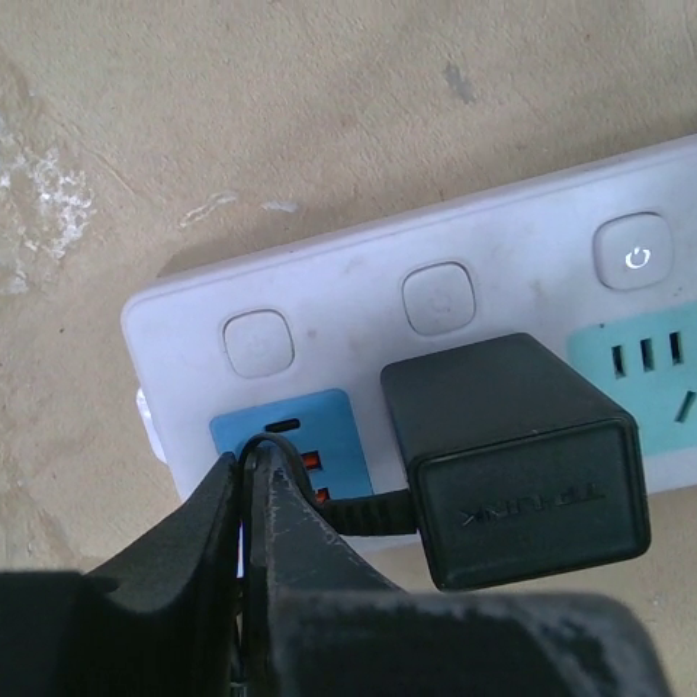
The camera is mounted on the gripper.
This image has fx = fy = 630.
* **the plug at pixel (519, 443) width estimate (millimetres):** 36
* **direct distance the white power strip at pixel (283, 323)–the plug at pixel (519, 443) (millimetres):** 61
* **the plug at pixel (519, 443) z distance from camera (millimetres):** 97
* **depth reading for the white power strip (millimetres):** 141
